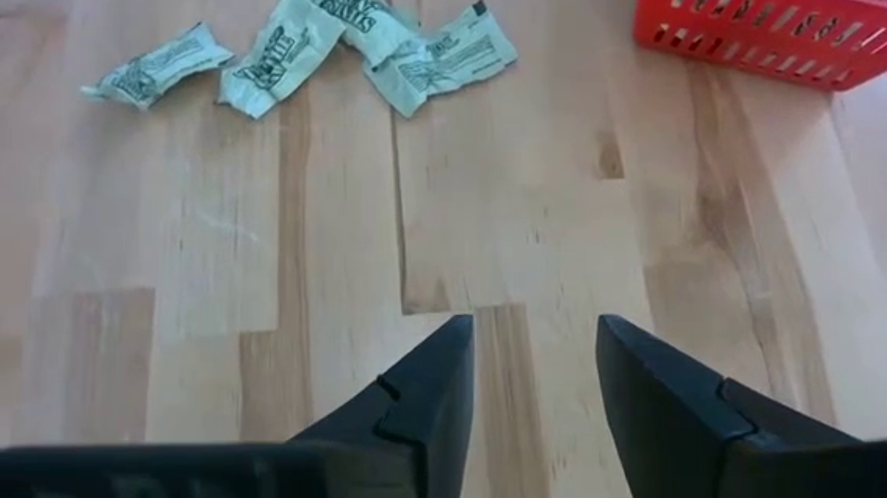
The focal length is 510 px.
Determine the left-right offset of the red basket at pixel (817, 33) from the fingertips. Right 97 mm.
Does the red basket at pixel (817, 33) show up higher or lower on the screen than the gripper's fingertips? Higher.
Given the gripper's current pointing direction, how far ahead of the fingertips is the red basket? Approx. 90 mm.
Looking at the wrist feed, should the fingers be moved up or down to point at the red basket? Up.
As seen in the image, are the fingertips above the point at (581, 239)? No.
